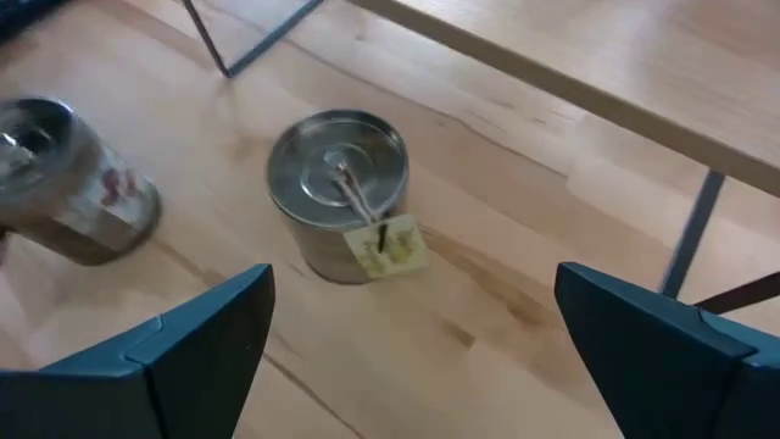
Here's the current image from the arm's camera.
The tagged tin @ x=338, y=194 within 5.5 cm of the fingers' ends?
no
